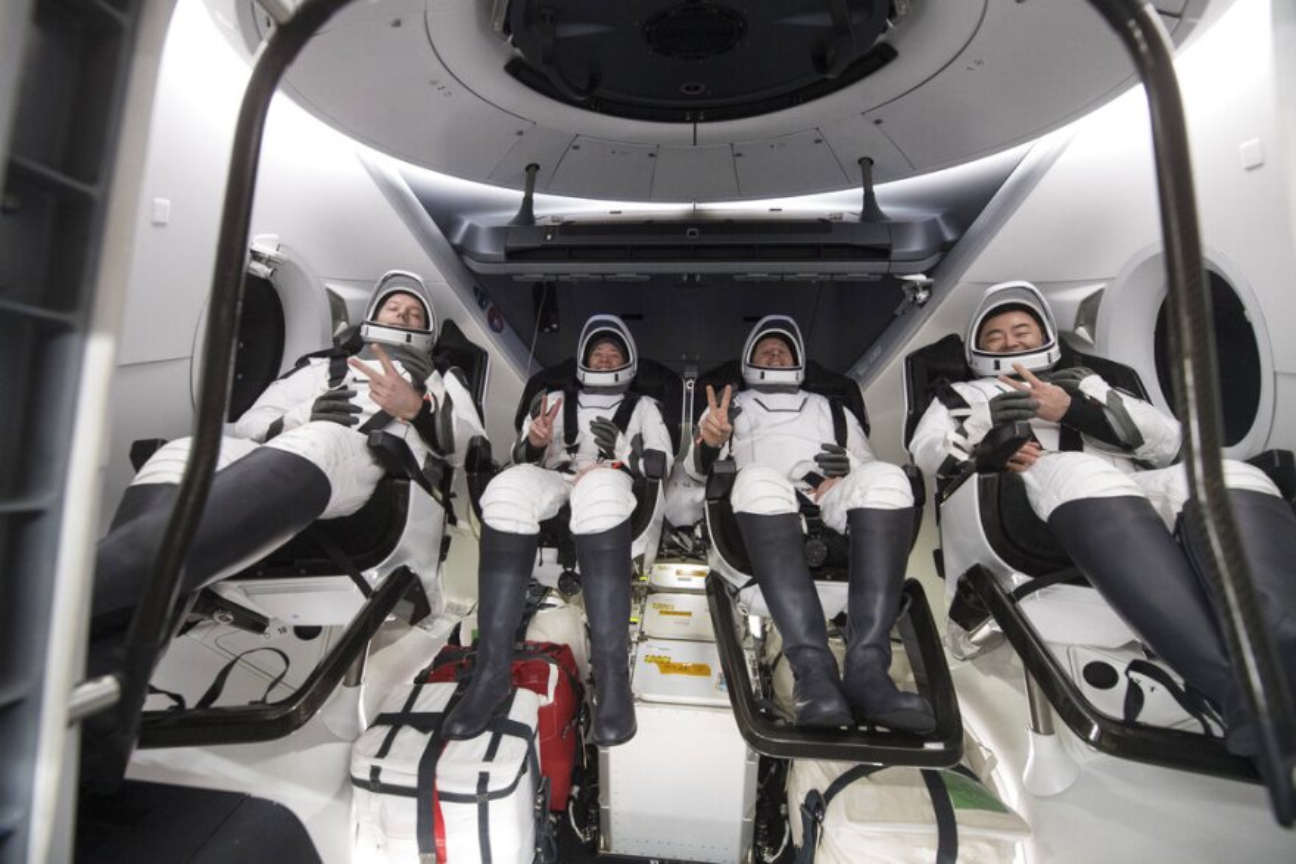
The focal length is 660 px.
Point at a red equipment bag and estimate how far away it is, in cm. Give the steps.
Pixel: (553, 695)
Endpoints: (458, 645), (575, 763)
Size in pixels = √((575 − 458)² + (763 − 645)²) = 166 px
Real size ≈ 46.4 cm
Depth = focal length × real size ÷ size in pixels = 660 × 46.4 ÷ 166 = 184.5 cm
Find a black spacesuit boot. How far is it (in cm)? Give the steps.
Pixel: (1155, 596)
Endpoints: (1084, 499), (1252, 752)
Size in pixels = √((1252 − 1084)² + (752 − 499)²) = 304 px
Real size ≈ 59.8 cm
Depth = focal length × real size ÷ size in pixels = 660 × 59.8 ÷ 304 = 129.8 cm
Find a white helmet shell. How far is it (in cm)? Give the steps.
Pixel: (1003, 305)
Endpoints: (990, 376), (1033, 286)
Size in pixels = √((1033 − 990)² + (376 − 286)²) = 100 px
Real size ≈ 31.4 cm
Depth = focal length × real size ÷ size in pixels = 660 × 31.4 ÷ 100 = 207.2 cm
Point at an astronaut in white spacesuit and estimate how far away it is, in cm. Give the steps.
Pixel: (601, 507)
Endpoints: (477, 733), (613, 318)
Size in pixels = √((613 − 477)² + (733 − 318)²) = 437 px
Real size ≈ 113.7 cm
Depth = focal length × real size ÷ size in pixels = 660 × 113.7 ÷ 437 = 171.7 cm
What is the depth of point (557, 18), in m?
1.482
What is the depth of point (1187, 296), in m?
0.781
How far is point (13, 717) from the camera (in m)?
0.811
